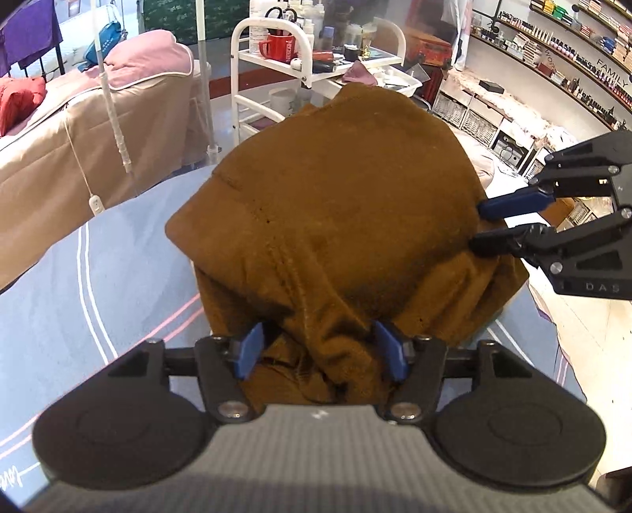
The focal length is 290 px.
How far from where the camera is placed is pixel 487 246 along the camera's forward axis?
7.71 inches

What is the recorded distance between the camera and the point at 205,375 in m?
0.07

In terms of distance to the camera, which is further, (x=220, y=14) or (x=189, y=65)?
(x=220, y=14)

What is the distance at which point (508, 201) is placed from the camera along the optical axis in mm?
202

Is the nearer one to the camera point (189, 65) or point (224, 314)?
point (224, 314)

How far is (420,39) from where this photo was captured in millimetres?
1547

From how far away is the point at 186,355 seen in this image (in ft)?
0.28

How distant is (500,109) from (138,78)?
2.31 meters

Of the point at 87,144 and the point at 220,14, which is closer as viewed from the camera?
the point at 87,144

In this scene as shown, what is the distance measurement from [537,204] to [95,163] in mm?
1101

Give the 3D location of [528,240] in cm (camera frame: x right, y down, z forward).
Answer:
(14.2, -1.1, 16.4)

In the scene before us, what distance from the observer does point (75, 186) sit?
2.319ft

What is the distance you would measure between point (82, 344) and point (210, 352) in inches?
11.53

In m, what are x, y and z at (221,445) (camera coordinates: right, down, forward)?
(-0.020, 0.038, 0.047)

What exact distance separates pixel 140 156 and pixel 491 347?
1.11 meters

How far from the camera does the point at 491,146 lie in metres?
2.05

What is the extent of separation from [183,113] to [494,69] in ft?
7.62

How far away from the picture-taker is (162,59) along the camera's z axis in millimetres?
704

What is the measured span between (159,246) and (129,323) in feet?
0.32

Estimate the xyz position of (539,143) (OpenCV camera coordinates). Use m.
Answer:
(1.618, -0.843, 1.607)

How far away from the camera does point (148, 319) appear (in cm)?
26.9

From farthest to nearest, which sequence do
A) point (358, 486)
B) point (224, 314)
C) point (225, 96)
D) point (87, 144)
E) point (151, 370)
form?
1. point (225, 96)
2. point (87, 144)
3. point (224, 314)
4. point (151, 370)
5. point (358, 486)

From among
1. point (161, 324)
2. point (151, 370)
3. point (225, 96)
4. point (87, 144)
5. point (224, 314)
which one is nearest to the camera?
point (151, 370)
